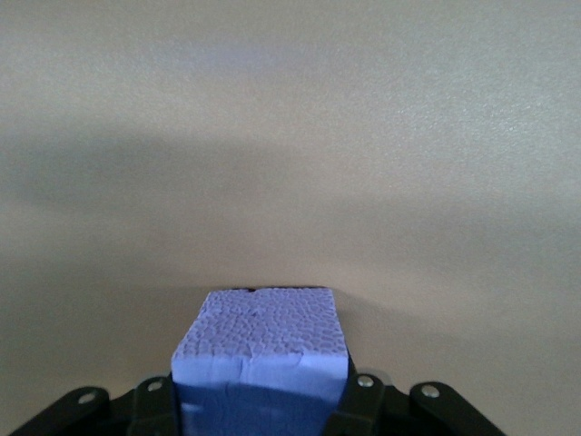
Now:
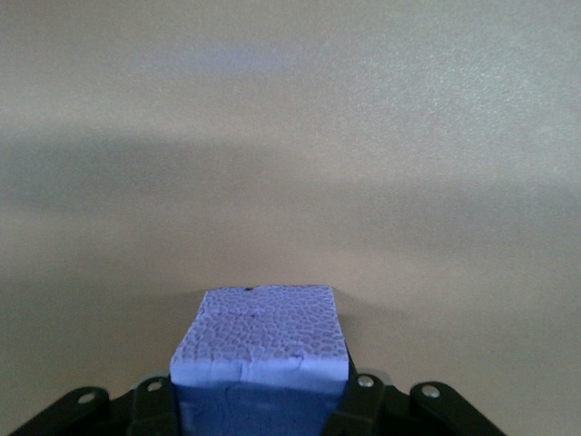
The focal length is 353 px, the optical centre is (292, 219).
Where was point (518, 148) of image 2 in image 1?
[525, 171]
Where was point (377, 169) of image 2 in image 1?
[383, 183]
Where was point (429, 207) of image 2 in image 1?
[433, 223]
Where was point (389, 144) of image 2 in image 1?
[397, 159]
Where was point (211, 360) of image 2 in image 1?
moved
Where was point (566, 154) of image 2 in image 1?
[573, 180]
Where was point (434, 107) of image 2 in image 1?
[443, 125]
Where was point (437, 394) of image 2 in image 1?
on the gripper
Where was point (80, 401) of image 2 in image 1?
on the gripper
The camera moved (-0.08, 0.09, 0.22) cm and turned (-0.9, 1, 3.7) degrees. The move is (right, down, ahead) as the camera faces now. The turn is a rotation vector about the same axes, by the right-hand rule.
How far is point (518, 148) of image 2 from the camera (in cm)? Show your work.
Match in image 1: (525, 171)
Lens distortion: small
Corrected for the turn = (525, 171) rotated by (0.9, -1, -3.7) degrees = (513, 151)
Parallax in x = 513 - 518 = -5 px, too small to triangulate
Estimated depth ≈ 14.8 cm
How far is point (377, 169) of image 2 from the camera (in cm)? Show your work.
Match in image 1: (383, 183)
Lens distortion: small
Corrected for the turn = (383, 183) rotated by (0.9, -1, -3.7) degrees = (374, 172)
Parallax in x = 374 - 377 = -3 px, too small to triangulate
Estimated depth ≈ 15.1 cm
